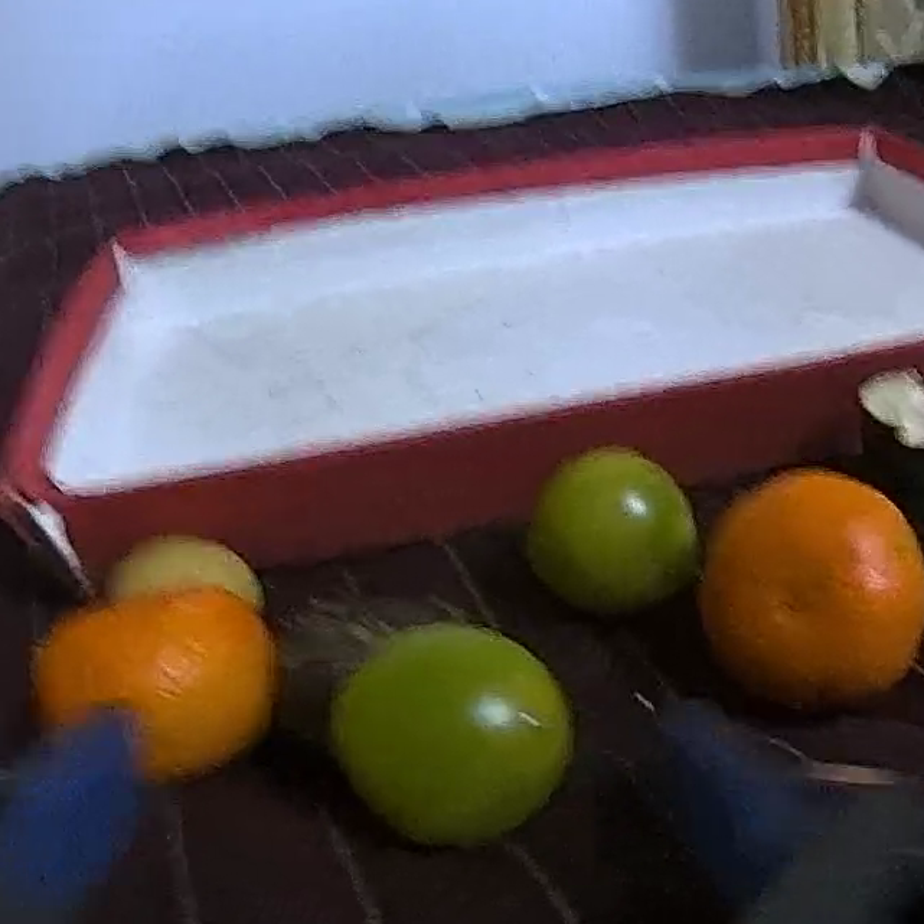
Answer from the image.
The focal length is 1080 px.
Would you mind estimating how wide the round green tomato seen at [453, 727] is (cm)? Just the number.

3.4

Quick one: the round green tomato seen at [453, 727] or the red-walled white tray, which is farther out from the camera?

red-walled white tray

